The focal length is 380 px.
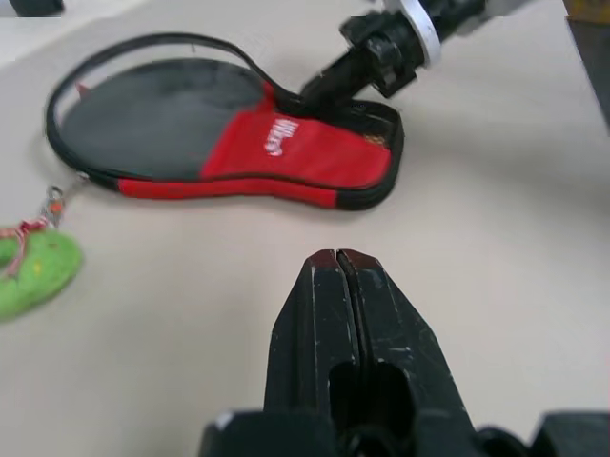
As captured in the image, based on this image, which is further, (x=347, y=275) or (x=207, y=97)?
(x=207, y=97)

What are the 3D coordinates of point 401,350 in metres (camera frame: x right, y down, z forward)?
(0.016, 0.020, 0.061)

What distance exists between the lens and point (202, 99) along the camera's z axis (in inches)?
12.67

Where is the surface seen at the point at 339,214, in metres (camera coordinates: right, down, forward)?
(0.024, -0.011, 0.263)

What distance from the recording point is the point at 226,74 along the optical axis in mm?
346

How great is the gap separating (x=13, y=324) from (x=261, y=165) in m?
0.172

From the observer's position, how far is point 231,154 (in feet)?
0.896

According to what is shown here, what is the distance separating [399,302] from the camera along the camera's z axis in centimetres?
7.1

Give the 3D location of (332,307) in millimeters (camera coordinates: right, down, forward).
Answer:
(5, 14, 68)

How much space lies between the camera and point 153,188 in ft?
0.829

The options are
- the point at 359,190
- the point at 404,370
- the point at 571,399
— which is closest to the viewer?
the point at 404,370

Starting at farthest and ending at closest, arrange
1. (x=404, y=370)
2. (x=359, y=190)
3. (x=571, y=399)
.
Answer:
1. (x=359, y=190)
2. (x=571, y=399)
3. (x=404, y=370)

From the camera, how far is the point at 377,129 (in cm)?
30.1

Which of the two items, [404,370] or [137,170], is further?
[137,170]

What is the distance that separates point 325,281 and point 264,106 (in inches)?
10.86

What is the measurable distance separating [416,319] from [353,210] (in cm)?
19.4

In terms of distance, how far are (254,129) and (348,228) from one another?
0.106 meters

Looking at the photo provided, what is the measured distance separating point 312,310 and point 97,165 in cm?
25.0

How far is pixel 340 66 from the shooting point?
28.0cm

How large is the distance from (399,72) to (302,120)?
0.253 ft

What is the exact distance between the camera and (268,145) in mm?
273

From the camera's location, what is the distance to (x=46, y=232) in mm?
230

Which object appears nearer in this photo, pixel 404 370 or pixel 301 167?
pixel 404 370
